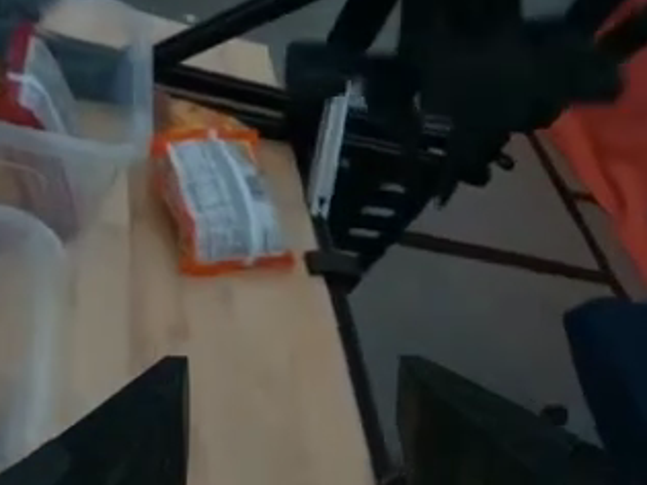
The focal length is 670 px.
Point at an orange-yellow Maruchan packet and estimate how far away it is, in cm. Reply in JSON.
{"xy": [206, 173], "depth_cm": 60.5}
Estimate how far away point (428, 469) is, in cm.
9.0
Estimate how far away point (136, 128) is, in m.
0.46
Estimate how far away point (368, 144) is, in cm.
80.2
